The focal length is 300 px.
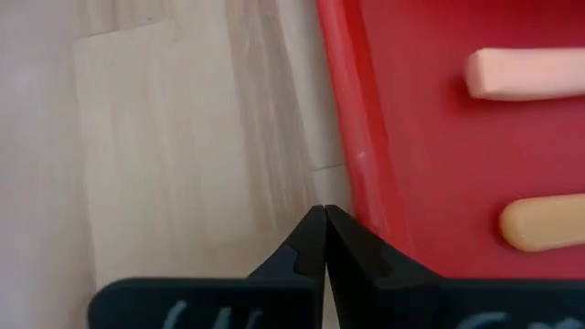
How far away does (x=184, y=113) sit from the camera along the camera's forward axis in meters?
0.13

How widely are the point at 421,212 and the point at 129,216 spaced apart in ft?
0.40

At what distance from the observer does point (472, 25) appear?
12.9 cm

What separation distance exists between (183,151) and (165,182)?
1.5 cm

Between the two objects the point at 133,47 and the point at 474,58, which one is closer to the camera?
the point at 474,58

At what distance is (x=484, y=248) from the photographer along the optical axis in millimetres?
113

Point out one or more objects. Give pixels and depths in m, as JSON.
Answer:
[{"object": "fork", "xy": [526, 73], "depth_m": 0.110}]

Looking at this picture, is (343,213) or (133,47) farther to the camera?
(133,47)

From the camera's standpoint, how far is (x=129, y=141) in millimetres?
130

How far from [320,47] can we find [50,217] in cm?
14.0

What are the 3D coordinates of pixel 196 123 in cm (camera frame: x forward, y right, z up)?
(13.1, -4.4, 1.9)

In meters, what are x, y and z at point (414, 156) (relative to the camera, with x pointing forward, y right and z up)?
(0.120, 0.049, 0.004)

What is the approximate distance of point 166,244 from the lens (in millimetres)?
124

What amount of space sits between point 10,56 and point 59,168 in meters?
0.06

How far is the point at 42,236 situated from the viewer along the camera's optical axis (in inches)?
4.95

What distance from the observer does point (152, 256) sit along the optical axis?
4.85 inches

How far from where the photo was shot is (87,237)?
12.5cm
